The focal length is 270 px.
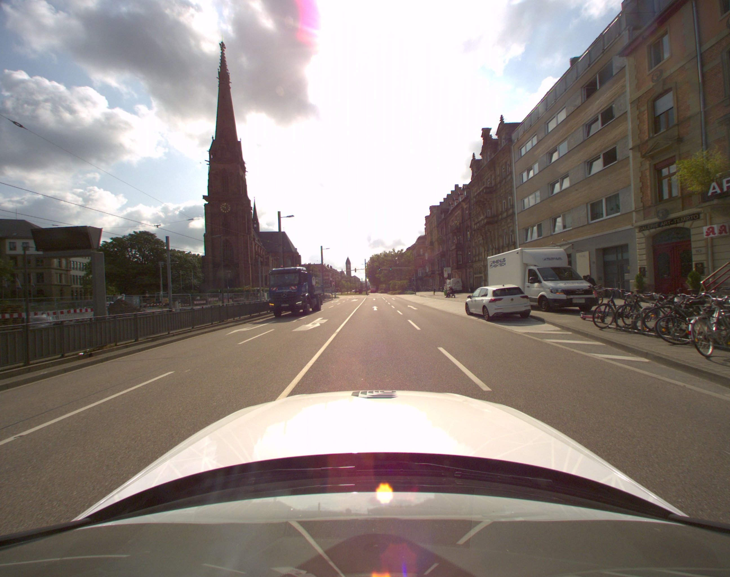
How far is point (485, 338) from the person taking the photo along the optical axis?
7.95 m

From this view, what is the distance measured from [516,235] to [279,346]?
30.7 meters

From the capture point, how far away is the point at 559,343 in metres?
7.04

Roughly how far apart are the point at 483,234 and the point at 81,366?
40.6 metres

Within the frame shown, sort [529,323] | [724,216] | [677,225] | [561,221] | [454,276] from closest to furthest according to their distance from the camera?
1. [529,323]
2. [724,216]
3. [677,225]
4. [561,221]
5. [454,276]

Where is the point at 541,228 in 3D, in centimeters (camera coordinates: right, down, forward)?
(1641, -548, 2612)

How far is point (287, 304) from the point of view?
19392 millimetres

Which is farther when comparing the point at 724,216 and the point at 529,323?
the point at 724,216

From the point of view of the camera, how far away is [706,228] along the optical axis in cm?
1317

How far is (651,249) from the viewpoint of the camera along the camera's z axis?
52.9 ft

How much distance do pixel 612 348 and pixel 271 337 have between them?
9.70 m

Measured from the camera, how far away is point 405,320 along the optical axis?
12730 millimetres

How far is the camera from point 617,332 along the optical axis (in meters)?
7.32

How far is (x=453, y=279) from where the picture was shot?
48224 millimetres

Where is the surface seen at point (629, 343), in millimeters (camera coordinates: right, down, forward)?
(5786, 1241, 6089)

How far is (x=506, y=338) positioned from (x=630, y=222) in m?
16.1

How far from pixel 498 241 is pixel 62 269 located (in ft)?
371

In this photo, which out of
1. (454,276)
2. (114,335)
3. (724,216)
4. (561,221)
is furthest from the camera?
(454,276)

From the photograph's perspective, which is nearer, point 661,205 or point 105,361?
point 105,361

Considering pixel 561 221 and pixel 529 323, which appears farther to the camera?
pixel 561 221

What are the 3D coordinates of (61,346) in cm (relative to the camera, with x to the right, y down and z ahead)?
(-789, 151, 697)

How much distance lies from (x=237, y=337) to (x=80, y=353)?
4.09 meters

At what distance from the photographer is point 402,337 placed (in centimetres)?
862
